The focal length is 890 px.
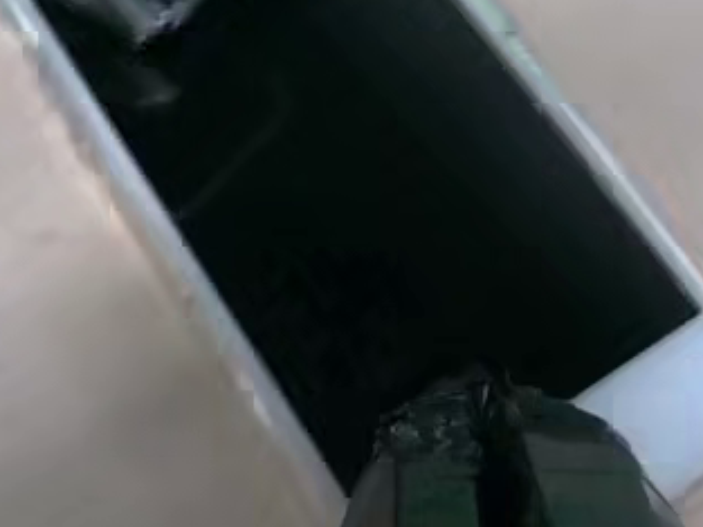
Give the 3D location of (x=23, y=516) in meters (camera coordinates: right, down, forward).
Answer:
(-0.038, 0.029, 0.101)

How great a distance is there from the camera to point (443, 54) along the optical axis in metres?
0.122

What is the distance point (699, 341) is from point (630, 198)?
20mm

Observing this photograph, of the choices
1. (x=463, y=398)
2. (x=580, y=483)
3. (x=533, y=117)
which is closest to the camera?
(x=580, y=483)

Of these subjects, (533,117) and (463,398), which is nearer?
(463,398)

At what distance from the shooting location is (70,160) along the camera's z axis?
0.118 m

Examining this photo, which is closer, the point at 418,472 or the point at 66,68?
the point at 418,472

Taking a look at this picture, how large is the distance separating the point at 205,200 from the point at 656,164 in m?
0.058

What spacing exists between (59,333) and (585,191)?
0.068m

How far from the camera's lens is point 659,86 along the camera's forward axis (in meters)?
0.118

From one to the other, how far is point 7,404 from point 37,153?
0.033 meters

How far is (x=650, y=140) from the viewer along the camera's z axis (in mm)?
116

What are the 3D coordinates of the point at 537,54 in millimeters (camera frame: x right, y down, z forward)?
(25, -28, 121)

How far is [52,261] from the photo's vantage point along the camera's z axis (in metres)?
0.113

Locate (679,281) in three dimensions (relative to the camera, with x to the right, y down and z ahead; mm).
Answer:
(41, 2, 109)

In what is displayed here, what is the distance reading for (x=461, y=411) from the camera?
0.085 metres

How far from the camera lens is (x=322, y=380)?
0.349ft

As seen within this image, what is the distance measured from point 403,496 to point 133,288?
56mm

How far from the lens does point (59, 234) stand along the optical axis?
0.376 feet

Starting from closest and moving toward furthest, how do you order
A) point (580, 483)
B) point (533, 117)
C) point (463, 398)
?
point (580, 483) < point (463, 398) < point (533, 117)

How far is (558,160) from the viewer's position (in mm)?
116

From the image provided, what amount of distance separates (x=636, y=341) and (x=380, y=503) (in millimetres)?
50
